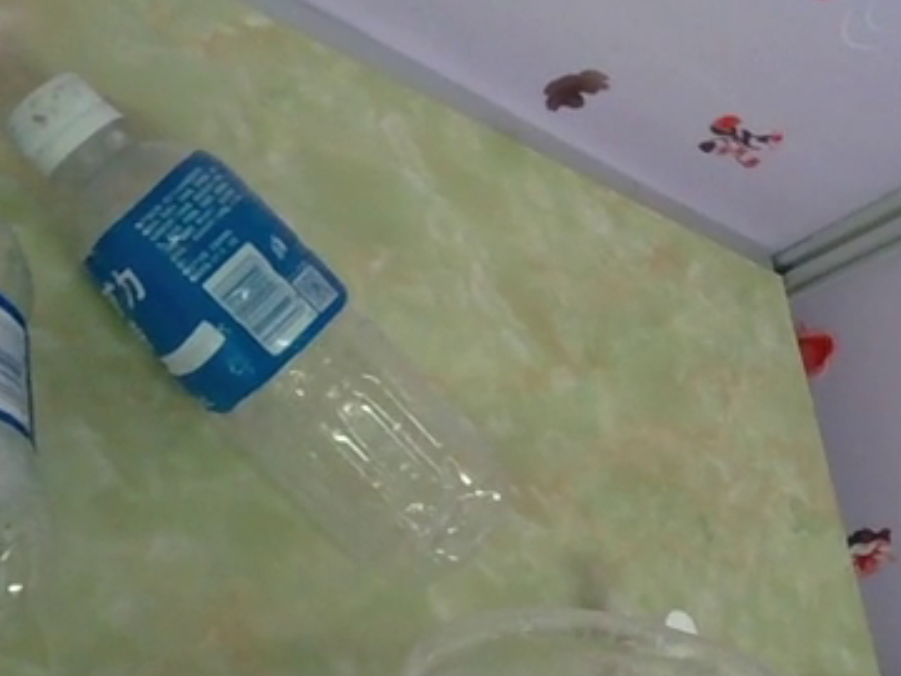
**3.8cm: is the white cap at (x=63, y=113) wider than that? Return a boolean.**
False

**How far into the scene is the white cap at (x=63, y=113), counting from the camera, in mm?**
~306mm.

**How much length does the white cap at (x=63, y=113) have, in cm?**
~3.0cm.

